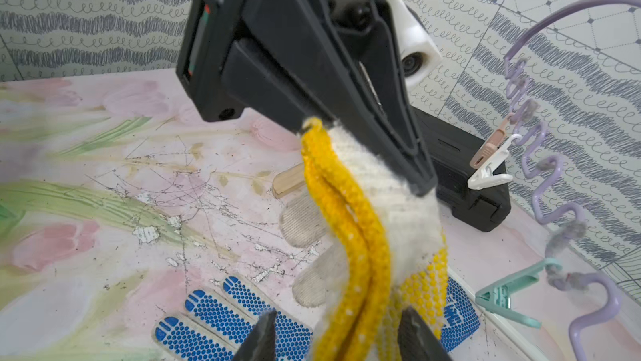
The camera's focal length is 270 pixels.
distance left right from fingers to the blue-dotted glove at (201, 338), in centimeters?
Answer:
About 12.8 cm to the left, I think.
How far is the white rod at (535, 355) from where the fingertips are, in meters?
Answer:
It's 0.373 m.
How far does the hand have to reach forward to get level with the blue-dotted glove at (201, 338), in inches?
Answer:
Approximately 3.9 in.
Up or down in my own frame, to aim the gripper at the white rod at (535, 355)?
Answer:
It's down in the gripper's frame.
